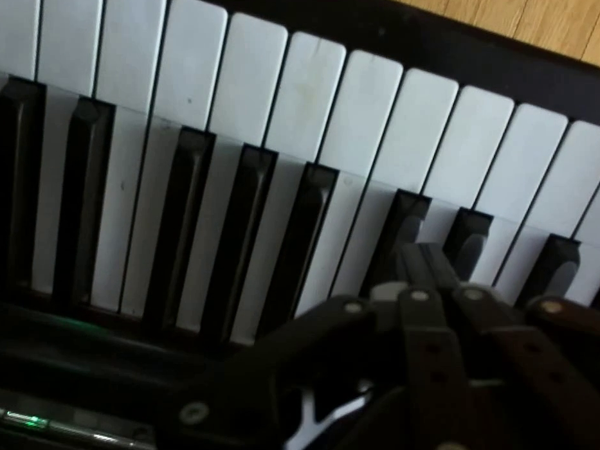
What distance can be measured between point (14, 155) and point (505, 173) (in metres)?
0.204

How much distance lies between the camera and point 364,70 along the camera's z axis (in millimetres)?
190

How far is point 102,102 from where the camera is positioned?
0.664 ft

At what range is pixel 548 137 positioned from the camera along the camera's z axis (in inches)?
7.46

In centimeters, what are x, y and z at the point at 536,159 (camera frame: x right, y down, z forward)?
(9.9, -2.8, 19.3)

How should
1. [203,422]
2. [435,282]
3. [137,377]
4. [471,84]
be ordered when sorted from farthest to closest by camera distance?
[137,377]
[471,84]
[435,282]
[203,422]

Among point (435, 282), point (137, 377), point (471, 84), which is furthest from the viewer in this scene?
point (137, 377)

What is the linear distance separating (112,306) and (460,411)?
19.9 centimetres

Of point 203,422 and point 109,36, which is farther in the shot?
point 109,36

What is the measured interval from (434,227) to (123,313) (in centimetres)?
15.5

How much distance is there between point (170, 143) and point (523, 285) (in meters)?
0.171

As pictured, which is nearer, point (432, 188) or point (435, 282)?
point (435, 282)

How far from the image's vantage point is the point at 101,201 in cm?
21.8

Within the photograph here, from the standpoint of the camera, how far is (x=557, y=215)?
0.656 feet

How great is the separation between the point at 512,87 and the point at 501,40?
0.062 ft

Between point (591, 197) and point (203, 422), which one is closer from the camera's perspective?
point (203, 422)

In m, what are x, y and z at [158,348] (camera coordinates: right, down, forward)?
(-0.066, 0.058, 0.225)

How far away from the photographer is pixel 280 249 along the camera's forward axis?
0.723 ft

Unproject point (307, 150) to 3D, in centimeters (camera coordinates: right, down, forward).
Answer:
(0.4, -3.2, 20.3)

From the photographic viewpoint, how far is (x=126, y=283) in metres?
0.232

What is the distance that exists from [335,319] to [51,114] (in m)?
0.161

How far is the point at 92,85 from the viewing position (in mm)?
199

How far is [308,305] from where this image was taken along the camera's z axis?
23.0cm
